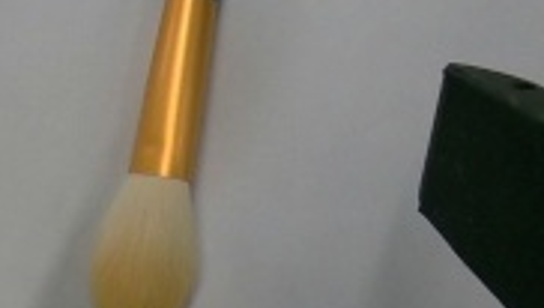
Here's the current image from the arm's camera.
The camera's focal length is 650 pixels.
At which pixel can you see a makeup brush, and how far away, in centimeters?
[177, 85], 15 cm
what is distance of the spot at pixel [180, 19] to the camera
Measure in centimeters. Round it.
16
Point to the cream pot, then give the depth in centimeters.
not in view
